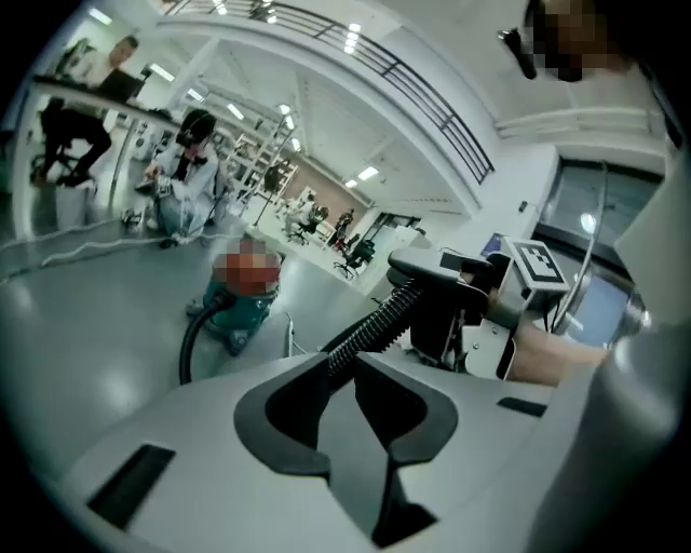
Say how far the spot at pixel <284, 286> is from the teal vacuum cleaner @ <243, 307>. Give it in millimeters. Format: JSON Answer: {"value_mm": 883}
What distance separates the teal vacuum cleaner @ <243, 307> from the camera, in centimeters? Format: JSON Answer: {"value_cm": 61.0}
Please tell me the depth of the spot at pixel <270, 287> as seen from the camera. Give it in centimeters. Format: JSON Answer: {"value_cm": 67.4}
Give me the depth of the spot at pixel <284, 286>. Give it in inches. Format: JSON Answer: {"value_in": 58.3}
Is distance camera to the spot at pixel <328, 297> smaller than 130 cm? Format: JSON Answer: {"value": false}
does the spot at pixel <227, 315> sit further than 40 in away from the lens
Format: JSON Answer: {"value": false}
